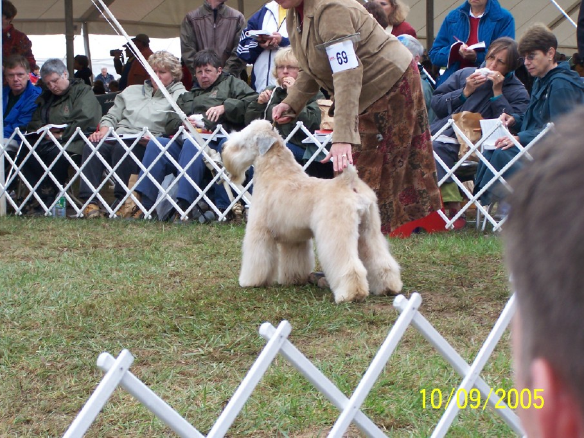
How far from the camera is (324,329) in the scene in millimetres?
3036

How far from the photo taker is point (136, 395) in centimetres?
133

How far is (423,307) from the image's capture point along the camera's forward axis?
335 cm

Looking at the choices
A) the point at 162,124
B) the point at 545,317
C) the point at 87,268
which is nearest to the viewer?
the point at 545,317

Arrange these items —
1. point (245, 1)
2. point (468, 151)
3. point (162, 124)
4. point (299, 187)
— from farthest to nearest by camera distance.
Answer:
1. point (245, 1)
2. point (162, 124)
3. point (468, 151)
4. point (299, 187)

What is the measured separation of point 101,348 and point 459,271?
2.11m

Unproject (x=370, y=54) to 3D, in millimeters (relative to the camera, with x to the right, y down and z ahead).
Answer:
(372, -782, 3420)

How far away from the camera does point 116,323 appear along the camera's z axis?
3.13m

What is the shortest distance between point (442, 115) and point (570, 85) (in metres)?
1.19

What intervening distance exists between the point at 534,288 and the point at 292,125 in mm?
5666

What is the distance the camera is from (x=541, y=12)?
10.5 metres

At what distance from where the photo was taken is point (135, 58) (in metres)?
8.64

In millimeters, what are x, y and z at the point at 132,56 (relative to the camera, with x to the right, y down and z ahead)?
(-2031, -2060, 9131)

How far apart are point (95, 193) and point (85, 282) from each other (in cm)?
291

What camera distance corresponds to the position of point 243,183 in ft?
20.4

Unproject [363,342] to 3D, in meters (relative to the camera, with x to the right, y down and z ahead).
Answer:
(0.28, 0.48, 2.79)

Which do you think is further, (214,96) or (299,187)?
(214,96)

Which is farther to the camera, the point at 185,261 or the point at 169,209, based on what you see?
the point at 169,209

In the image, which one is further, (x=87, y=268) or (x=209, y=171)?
(x=209, y=171)

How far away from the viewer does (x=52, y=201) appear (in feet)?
23.8

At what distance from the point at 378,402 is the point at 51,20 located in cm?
1033

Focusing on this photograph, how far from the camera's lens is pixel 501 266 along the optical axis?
13.6ft

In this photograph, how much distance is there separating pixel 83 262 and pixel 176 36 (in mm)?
7580
